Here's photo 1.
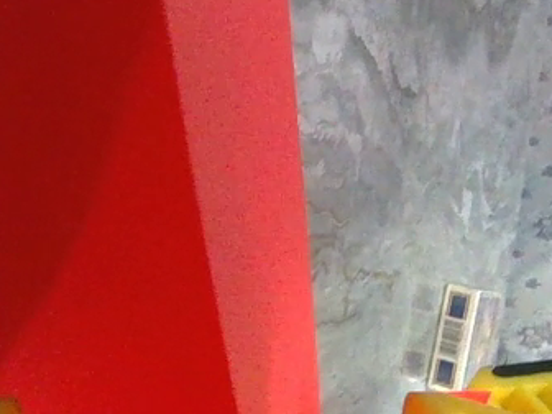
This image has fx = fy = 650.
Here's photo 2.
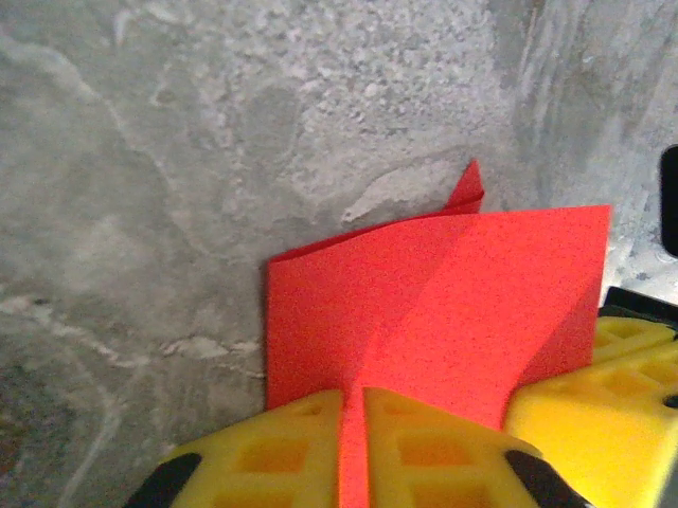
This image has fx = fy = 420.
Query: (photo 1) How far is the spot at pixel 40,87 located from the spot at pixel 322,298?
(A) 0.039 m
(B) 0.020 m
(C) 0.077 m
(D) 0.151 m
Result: D
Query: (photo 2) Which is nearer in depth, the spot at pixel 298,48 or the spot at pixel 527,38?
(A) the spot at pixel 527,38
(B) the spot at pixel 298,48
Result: B
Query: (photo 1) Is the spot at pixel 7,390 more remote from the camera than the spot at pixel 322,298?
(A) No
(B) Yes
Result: A
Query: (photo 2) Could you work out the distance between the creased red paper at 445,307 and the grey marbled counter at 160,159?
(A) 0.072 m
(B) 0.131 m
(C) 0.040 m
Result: A
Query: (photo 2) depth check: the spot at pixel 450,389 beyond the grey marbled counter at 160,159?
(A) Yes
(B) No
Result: A
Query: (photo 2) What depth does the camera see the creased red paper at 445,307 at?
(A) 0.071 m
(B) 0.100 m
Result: B
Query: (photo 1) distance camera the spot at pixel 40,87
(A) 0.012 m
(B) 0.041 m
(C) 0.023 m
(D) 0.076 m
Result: D
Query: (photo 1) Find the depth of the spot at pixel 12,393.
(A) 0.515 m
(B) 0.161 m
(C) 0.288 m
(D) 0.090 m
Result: D
